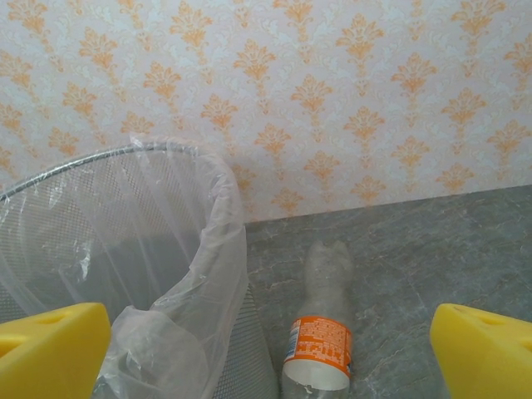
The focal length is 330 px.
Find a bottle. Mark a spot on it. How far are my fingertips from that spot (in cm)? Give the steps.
Where the fingertips would meet: at (270, 319), depth ≈ 9.3 cm
Bottle: at (317, 369), depth ≈ 32.0 cm
Forward = object depth − fingertip depth = 32.0 − 9.3 = 22.7 cm
Right of the fingertips ≈ 4.7 cm
Down from the fingertips ≈ 13.6 cm
Distance = √(forward² + right² + down²) = √(22.7² + 4.7² + 13.6²) = 26.9 cm
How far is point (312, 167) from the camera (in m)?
0.548
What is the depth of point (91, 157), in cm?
31.9
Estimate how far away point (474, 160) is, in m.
0.519
